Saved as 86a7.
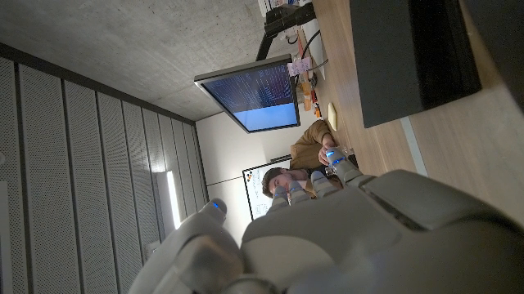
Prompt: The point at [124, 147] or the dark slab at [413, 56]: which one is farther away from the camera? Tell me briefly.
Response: Probably the point at [124, 147].

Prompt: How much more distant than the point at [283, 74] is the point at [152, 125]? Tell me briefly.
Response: The point at [152, 125] is 115.0 cm farther back.

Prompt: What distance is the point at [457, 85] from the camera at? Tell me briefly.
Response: About 13.5 cm from the camera.

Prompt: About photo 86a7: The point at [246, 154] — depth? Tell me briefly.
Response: Roughly 237.7 cm from the viewpoint.

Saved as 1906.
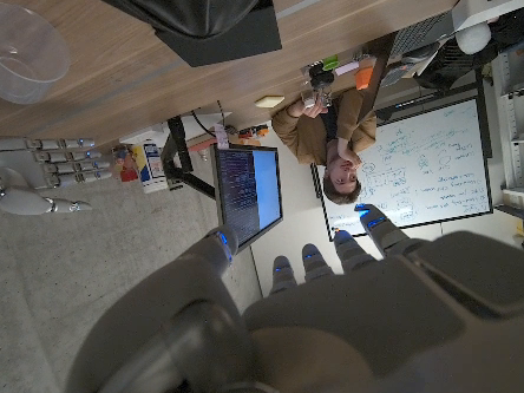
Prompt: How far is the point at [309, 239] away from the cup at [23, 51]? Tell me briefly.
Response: Somewhere around 235.2 cm.

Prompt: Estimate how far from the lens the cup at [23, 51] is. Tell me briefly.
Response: The depth is 34.7 cm.

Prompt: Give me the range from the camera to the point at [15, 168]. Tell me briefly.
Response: Close to 46.5 cm.

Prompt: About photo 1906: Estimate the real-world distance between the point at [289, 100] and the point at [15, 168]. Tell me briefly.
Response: Best guess: 97.8 cm.

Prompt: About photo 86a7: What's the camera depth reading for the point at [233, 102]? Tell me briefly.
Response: Maybe 84.4 cm.

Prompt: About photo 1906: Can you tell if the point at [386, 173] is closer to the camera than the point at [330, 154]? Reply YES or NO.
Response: NO.

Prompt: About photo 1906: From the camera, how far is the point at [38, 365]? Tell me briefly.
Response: I'd say 82.6 cm.

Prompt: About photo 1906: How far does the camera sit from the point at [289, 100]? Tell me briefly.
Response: Close to 119.2 cm.

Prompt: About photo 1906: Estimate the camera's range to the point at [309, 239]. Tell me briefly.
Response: It's roughly 250.0 cm from the lens.

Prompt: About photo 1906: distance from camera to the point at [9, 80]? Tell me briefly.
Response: I'd estimate 28.9 cm.

